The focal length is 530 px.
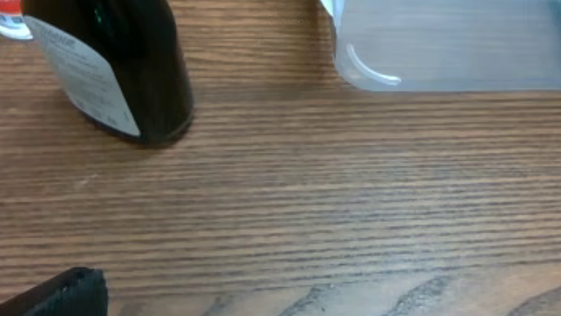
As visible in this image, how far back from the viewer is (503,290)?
0.627 ft

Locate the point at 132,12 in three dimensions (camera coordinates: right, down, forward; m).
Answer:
(-0.044, -0.045, 0.166)

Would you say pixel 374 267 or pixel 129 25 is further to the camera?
pixel 374 267

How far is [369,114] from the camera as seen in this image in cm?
22.9

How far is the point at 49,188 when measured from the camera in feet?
0.706

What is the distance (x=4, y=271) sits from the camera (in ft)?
0.659

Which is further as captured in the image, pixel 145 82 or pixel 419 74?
pixel 419 74

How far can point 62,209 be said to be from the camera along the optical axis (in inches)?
8.31

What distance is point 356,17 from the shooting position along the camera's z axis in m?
0.198

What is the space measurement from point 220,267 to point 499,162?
121 mm

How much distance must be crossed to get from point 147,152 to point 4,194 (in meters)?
0.052

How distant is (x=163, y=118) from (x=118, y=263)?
54mm

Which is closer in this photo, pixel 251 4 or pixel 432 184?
pixel 432 184

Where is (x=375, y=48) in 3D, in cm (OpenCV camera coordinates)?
(3.9, -4.5, 21.2)

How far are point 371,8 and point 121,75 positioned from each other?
0.091 meters

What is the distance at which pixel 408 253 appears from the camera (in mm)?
199

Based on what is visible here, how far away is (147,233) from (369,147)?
0.303 feet

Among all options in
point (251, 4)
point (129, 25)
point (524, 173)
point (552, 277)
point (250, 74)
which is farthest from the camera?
point (251, 4)

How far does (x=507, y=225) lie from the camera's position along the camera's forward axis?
203mm

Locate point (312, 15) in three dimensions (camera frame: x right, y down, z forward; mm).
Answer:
(16, -70, 257)

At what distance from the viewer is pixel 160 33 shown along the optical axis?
177mm

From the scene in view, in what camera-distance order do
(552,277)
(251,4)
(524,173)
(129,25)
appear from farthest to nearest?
(251,4) → (524,173) → (552,277) → (129,25)
